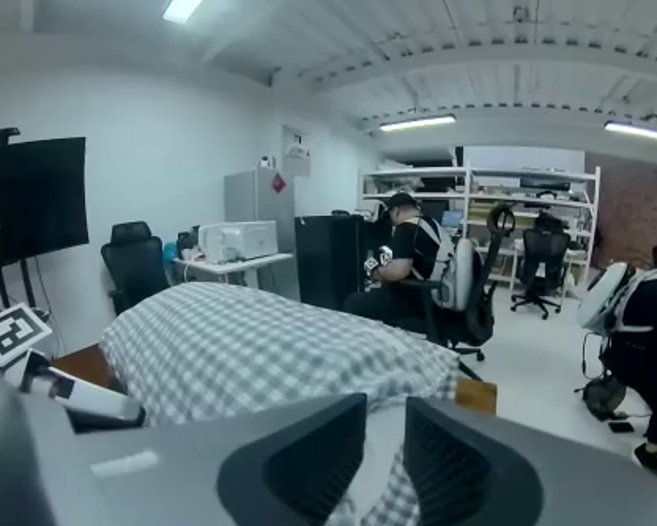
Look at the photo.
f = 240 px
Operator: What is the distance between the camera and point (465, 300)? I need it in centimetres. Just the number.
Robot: 106.0
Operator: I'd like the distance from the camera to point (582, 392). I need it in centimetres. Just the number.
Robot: 83.3
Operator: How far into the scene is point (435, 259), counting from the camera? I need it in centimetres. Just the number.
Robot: 118.9
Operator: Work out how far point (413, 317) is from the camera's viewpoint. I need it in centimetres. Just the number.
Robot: 126.2
